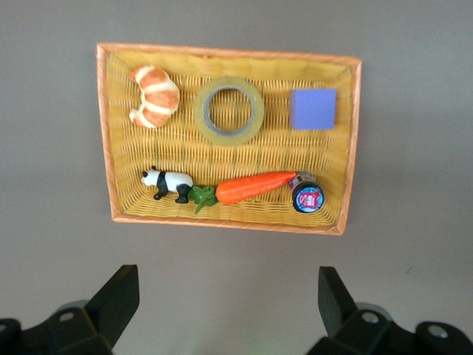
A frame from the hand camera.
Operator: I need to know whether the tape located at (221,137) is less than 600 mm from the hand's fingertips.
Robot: yes
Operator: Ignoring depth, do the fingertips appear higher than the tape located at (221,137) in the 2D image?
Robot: no
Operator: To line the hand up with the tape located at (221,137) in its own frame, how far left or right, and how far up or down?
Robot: 31 mm to the left, 83 mm up
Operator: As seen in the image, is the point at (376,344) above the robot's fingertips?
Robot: no
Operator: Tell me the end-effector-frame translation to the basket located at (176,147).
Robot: 117 mm to the left, 66 mm up, 386 mm forward
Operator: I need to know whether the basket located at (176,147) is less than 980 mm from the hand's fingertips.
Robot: yes
